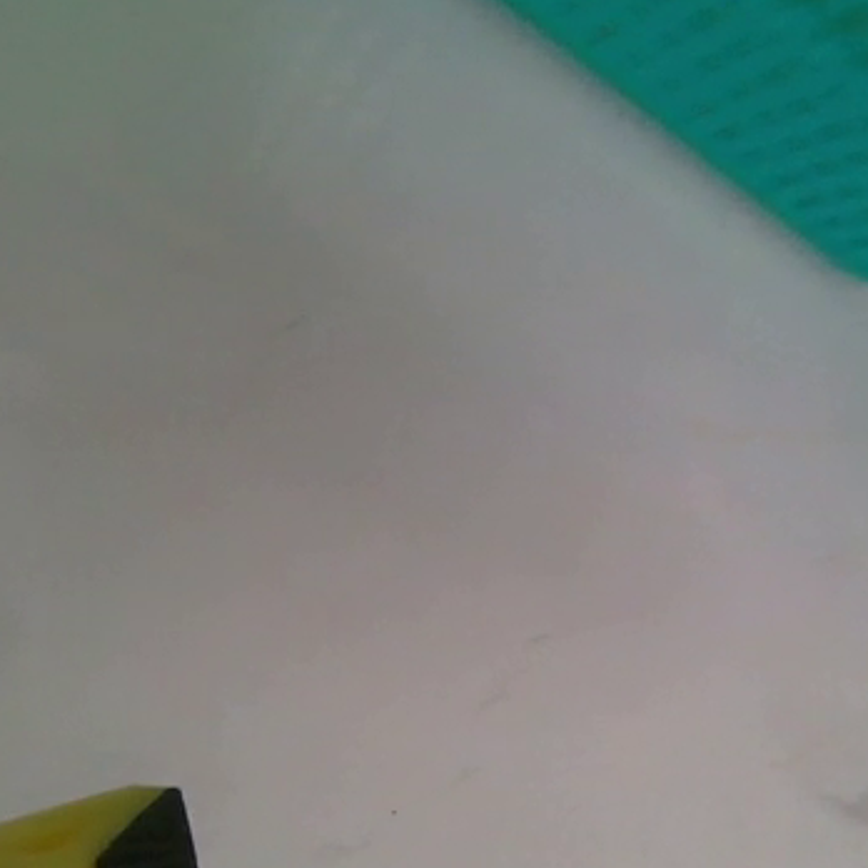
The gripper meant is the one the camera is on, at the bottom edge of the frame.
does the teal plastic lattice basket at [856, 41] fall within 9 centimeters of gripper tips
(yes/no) No
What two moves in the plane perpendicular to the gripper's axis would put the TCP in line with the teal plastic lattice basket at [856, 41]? 6.3 centimeters right, then 6.5 centimeters up
